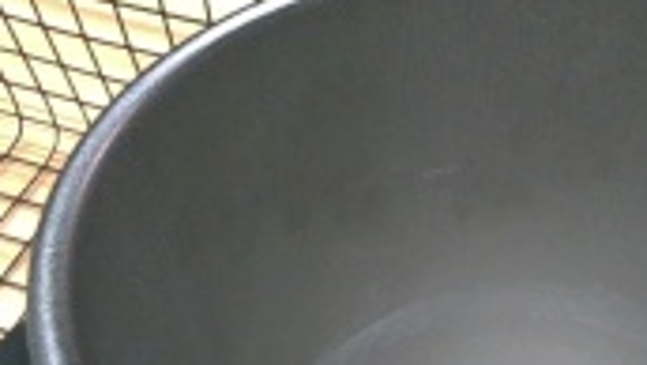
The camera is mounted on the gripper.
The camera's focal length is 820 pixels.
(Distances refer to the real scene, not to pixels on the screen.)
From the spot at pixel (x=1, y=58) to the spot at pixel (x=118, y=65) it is 41 mm.
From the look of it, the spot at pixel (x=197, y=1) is 307 mm from the camera.
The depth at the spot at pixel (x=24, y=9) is 316 mm.
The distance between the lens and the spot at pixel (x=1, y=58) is 297 mm.
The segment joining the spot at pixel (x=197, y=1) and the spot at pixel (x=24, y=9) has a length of 62 mm.
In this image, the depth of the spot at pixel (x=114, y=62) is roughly 288 mm.
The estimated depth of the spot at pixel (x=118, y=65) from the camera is 287 mm.
